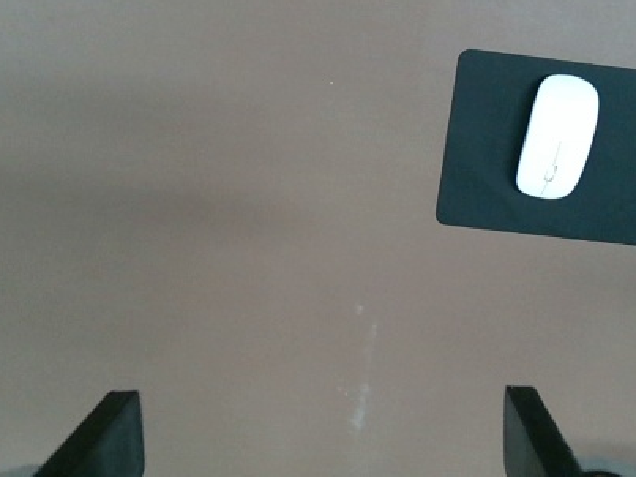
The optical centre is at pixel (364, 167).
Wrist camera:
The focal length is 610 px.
<question>Could you estimate the x, y, z coordinates of the mouse relative to the camera? I'd like them in centimetres, and the axes are x right, y up, z backward.</question>
<answer>(17.1, 2.8, -54.2)</answer>
